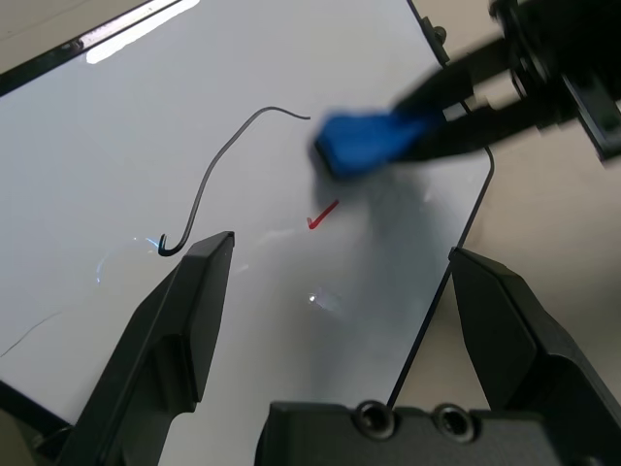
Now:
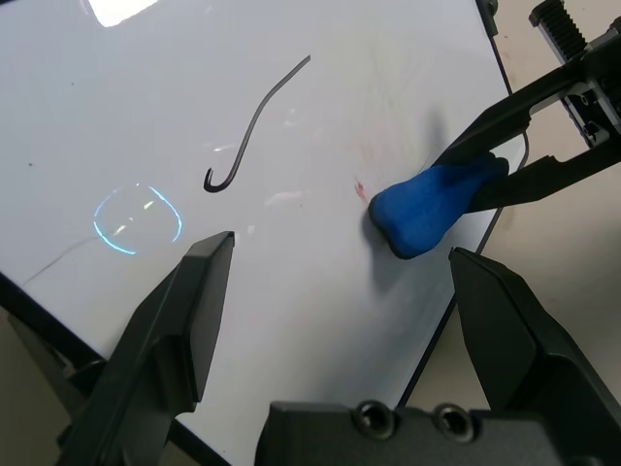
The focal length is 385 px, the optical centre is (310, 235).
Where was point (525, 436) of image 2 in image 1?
on the gripper
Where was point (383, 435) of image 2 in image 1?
on the gripper
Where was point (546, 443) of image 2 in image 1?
on the gripper
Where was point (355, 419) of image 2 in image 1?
on the gripper
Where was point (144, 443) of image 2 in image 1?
on the gripper
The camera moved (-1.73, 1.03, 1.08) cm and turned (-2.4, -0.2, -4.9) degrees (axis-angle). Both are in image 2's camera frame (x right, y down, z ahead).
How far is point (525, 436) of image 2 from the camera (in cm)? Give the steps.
In image 1: it moves with the camera, so can't triangulate
Depth by eye ≈ 5.8 cm
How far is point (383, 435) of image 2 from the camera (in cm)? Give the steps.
In image 1: it moves with the camera, so can't triangulate
Depth by eye ≈ 5.6 cm
